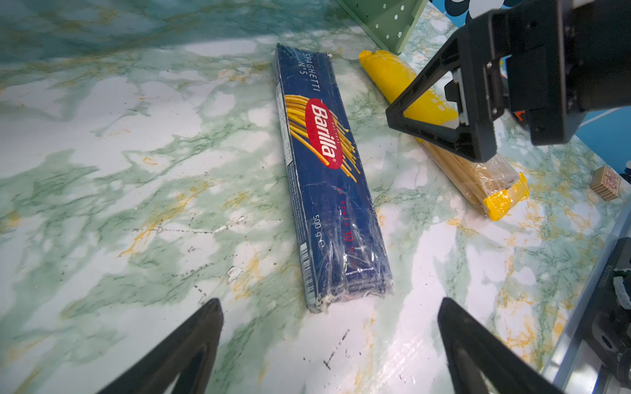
For the dark blue Barilla pack, the width is 7 centimeters.
Between the dark blue Barilla pack and the yellow bag, the one that lies farther from the camera is the yellow bag.
The real-world length of the dark blue Barilla pack comes to approximately 26 centimeters.
